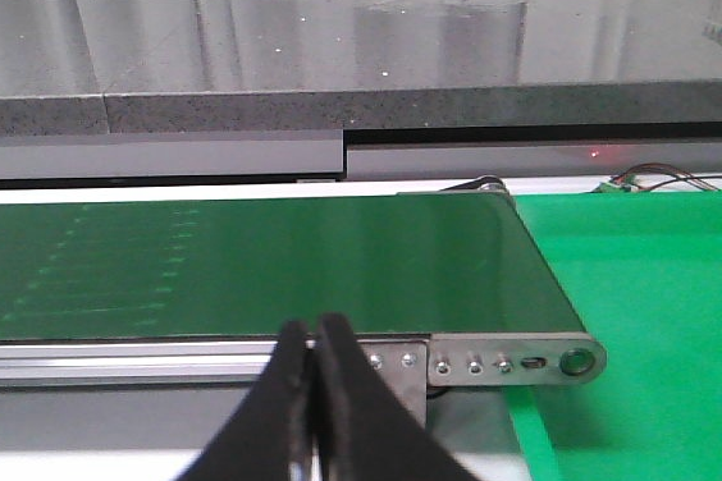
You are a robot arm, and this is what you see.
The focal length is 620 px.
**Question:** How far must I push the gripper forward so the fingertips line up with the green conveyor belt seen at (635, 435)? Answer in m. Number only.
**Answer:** 0.153

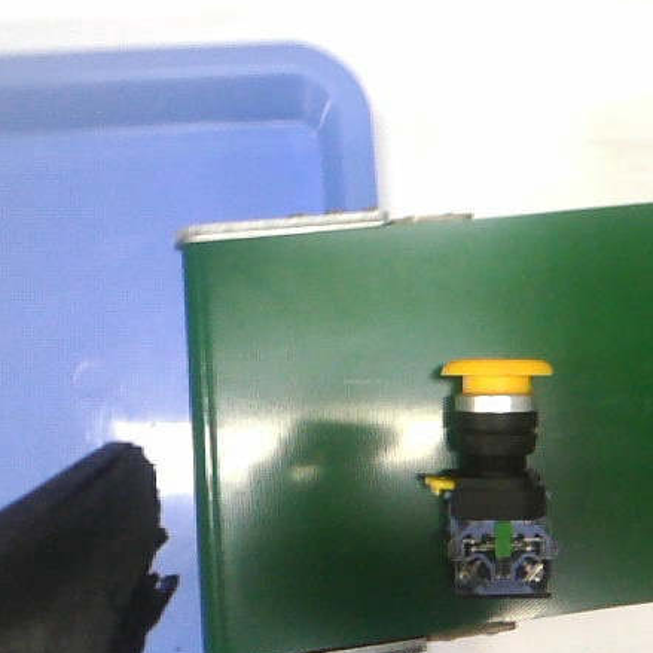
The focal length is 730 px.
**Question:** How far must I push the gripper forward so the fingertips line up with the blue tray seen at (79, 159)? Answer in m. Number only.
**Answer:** 0.227

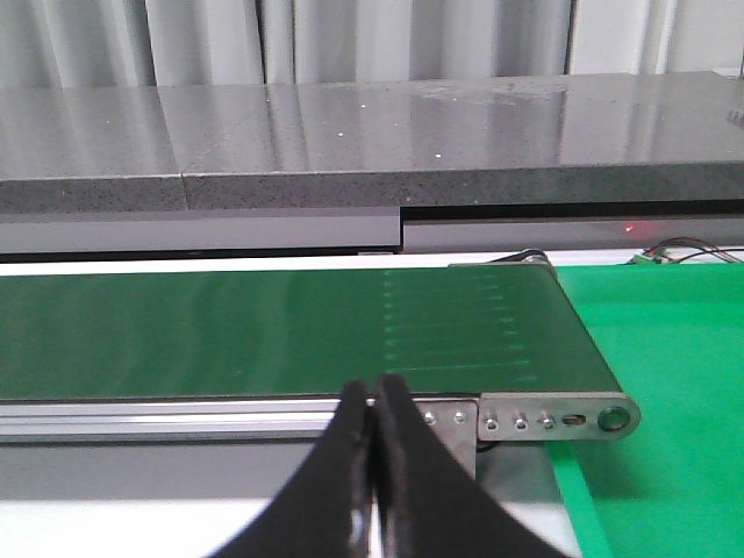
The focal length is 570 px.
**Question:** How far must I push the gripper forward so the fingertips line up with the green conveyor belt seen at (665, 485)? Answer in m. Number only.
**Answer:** 0.153

